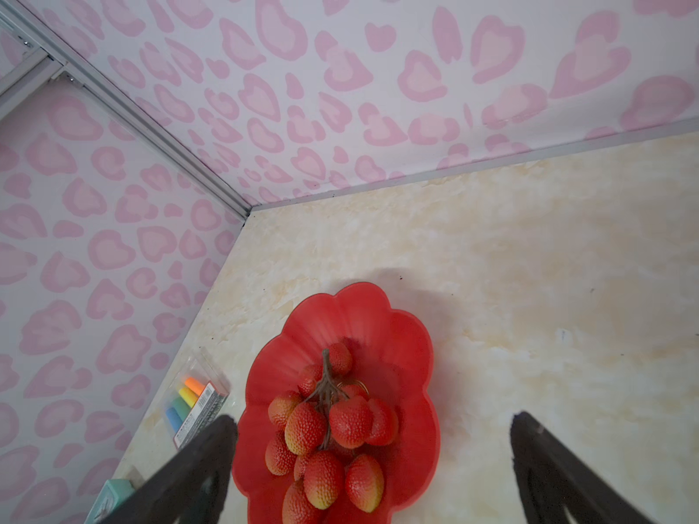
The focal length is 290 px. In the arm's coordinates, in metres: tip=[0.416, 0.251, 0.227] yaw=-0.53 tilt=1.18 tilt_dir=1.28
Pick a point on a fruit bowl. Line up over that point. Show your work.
Fruit bowl: at (353, 317)
Spot straight below the gripper: (500, 471)
Error right in the picture ≈ -0.128 m
Error up in the picture ≈ 0.152 m
Picture right, in the arm's axes = (cos(yaw), sin(yaw)) = (cos(-0.53), sin(-0.53)) = (0.863, -0.506)
Picture up, in the arm's axes = (-sin(yaw), cos(yaw)) = (0.506, 0.863)
Move = error right × picture right + error up × picture up = -0.128 × (0.863, -0.506) + 0.152 × (0.506, 0.863) = (-0.034, 0.196) m
Goal = tip + move = (0.416, 0.251) + (-0.034, 0.196) = (0.382, 0.447) m
Distance to move = √((-0.034)² + 0.196²) = 0.199 m
Lined up before the move (within 0.02 m)? 0.199 ≥ 0.02, so no
